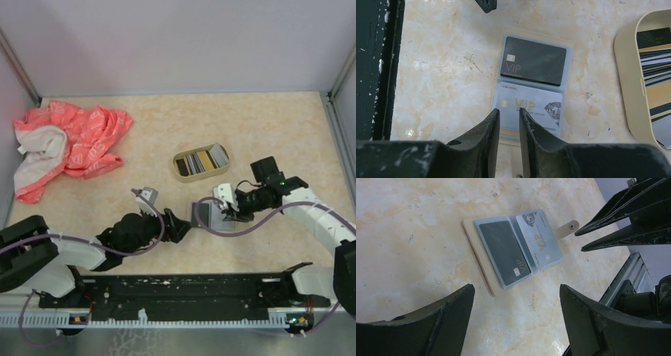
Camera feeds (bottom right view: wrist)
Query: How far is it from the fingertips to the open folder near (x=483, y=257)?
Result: About 7.3 centimetres straight-line.
